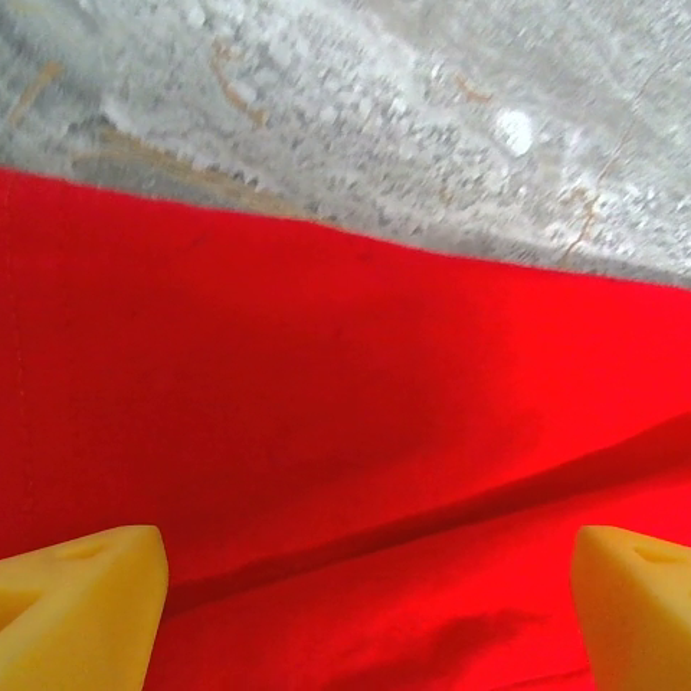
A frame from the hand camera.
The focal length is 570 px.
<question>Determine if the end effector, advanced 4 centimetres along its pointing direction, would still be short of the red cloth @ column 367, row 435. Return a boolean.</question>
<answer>False</answer>
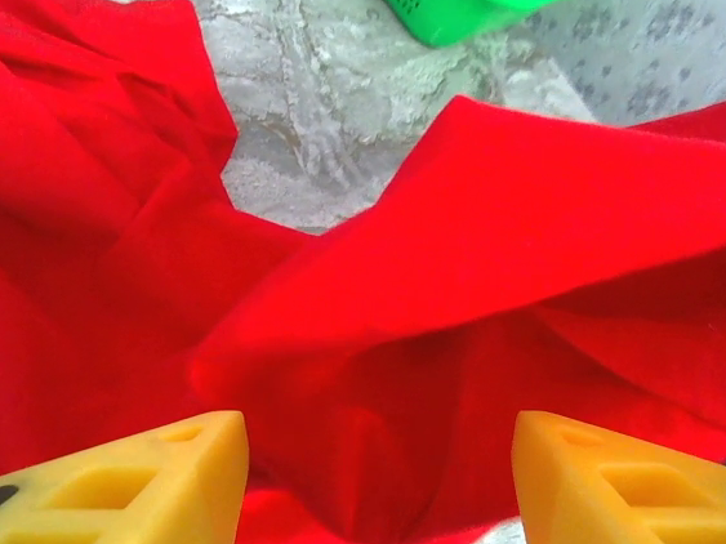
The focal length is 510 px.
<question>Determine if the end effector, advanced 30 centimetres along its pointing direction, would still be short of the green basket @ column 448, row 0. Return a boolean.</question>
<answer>True</answer>
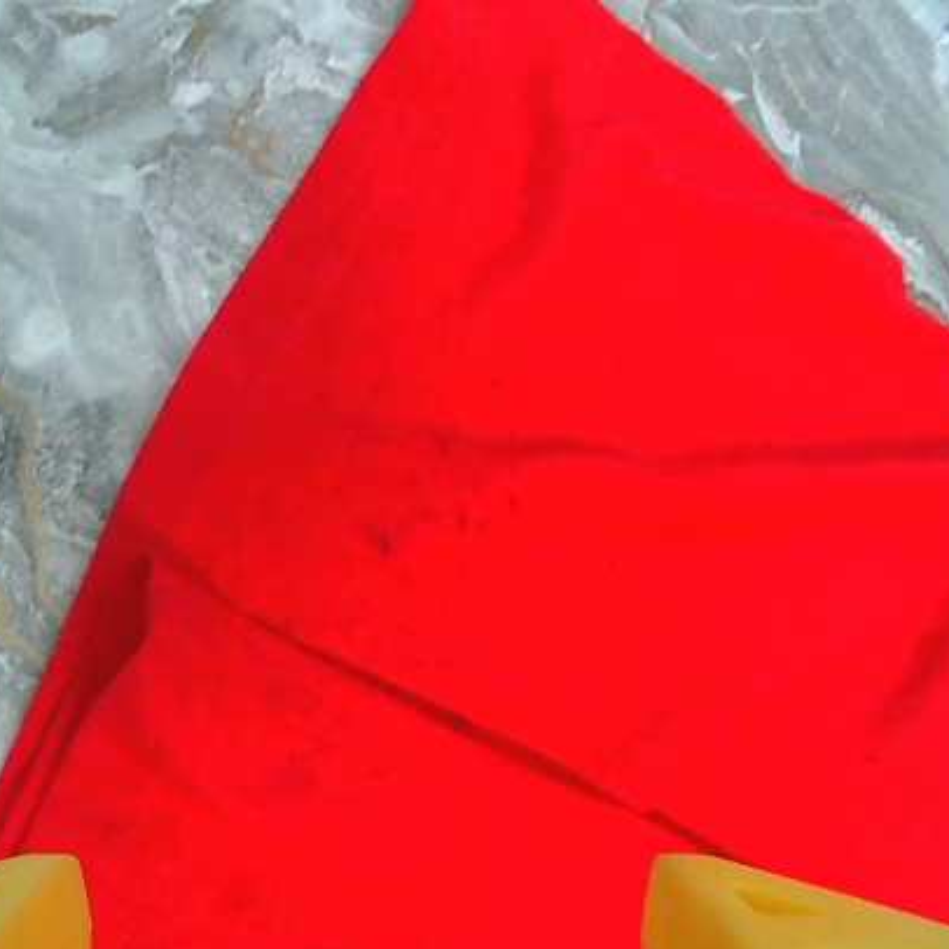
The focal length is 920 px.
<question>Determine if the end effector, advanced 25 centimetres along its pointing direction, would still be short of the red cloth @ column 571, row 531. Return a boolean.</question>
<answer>False</answer>
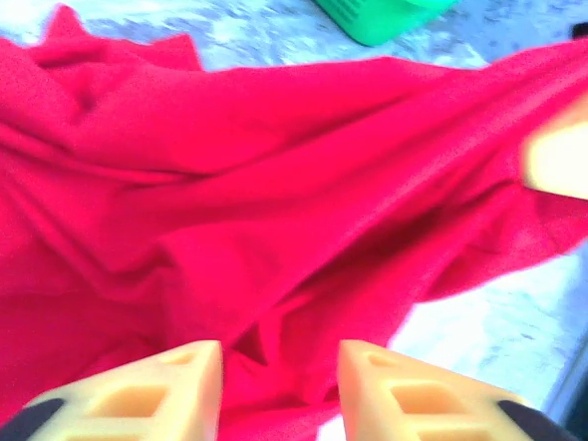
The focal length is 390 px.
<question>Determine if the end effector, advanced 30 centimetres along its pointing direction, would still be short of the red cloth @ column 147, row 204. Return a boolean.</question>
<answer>False</answer>
